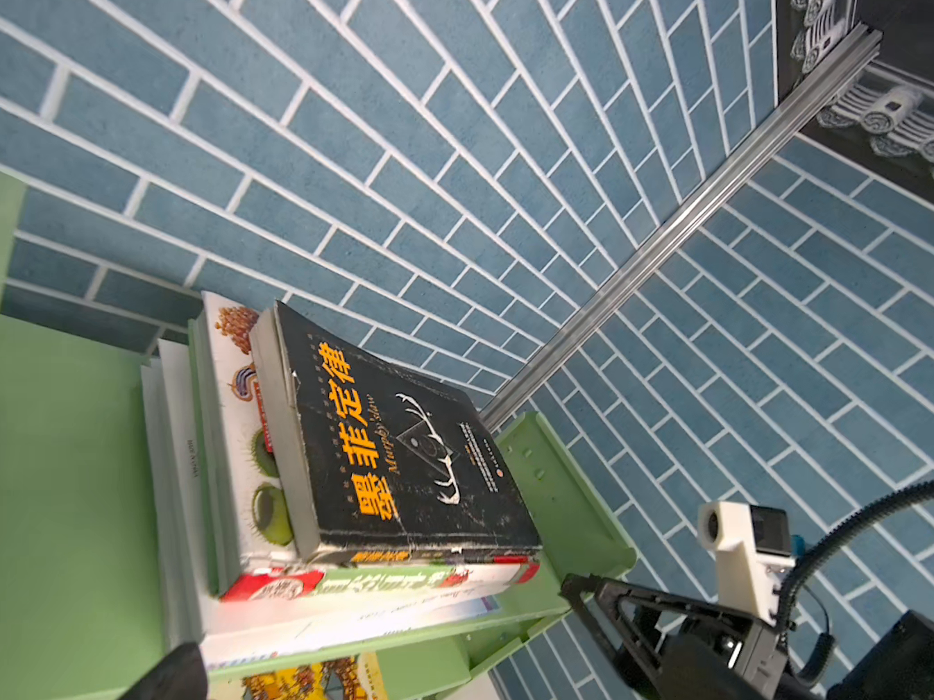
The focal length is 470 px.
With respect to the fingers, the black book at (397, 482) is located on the left.
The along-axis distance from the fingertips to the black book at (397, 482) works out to 6.4 in.
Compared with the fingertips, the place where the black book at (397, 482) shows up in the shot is higher.
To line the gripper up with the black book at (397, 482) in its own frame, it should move 0.7 in to the left and 3.2 in down.
